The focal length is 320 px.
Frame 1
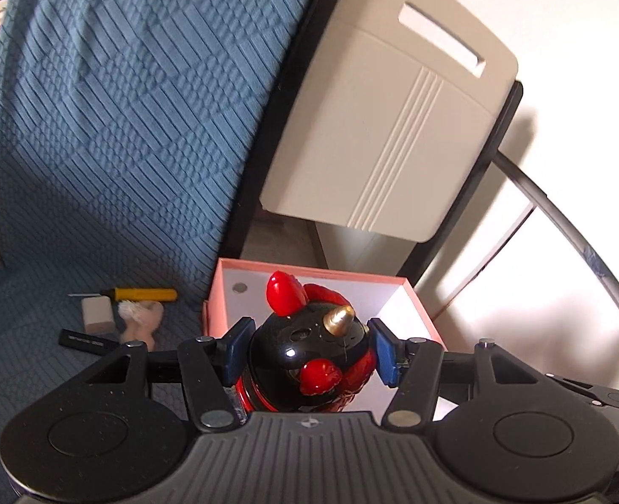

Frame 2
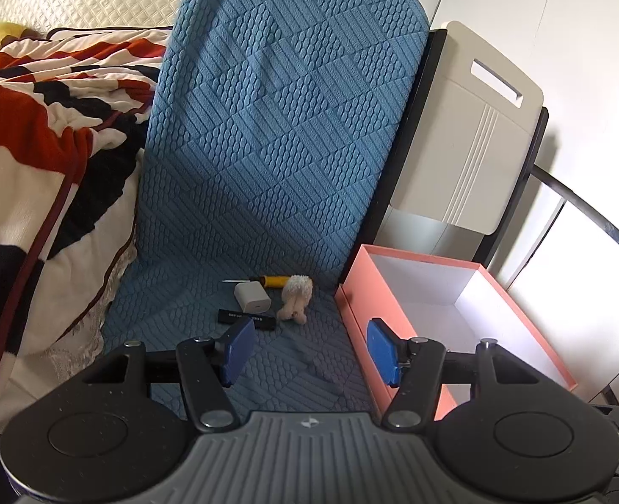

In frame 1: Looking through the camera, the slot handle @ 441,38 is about 301 mm away.
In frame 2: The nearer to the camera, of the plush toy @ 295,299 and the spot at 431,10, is the plush toy @ 295,299.
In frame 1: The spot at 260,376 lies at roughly 123 mm from the camera.
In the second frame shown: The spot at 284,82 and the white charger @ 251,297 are 300 mm apart.
